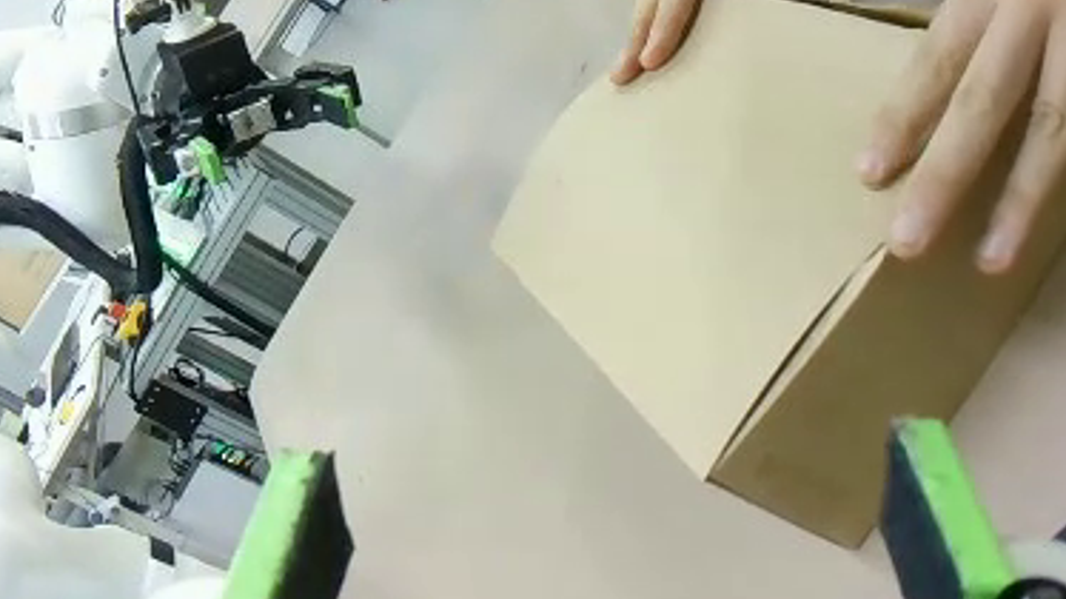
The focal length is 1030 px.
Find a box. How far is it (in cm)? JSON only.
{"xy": [694, 226], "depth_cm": 41.0}
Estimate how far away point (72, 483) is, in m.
2.140
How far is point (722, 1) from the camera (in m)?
0.496
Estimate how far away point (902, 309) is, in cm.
33.6
